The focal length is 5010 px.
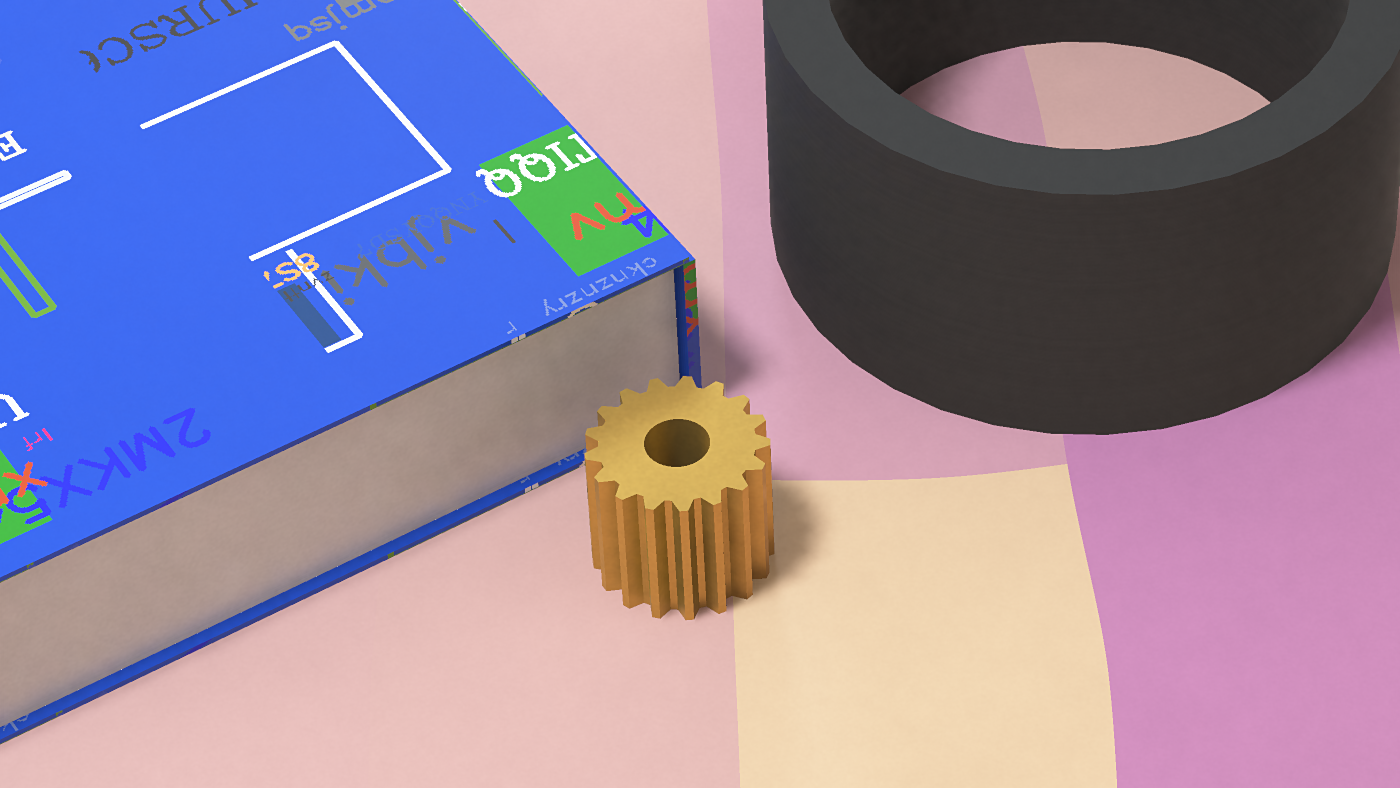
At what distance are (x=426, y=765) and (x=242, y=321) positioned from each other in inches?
2.70

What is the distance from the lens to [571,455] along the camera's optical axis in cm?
72.5

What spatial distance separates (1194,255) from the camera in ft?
2.303

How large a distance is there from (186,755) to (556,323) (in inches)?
3.12

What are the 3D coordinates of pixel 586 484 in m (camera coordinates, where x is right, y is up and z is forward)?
(-0.016, -0.013, 0.722)

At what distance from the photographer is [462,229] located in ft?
2.344

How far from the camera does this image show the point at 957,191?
69.7 cm

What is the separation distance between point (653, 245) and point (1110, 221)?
0.066 meters

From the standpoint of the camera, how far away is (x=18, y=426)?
27.18 inches

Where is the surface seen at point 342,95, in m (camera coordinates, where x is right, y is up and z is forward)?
(-0.052, 0.044, 0.735)

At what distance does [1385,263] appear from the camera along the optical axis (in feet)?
2.438

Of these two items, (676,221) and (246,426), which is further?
(676,221)

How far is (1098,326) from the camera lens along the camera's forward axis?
0.709m

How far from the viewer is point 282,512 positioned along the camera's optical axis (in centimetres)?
69.8

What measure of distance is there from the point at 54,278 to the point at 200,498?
45 millimetres

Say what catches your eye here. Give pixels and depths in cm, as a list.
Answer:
- gear (680, 497): 68.9 cm

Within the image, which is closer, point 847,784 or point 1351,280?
point 847,784
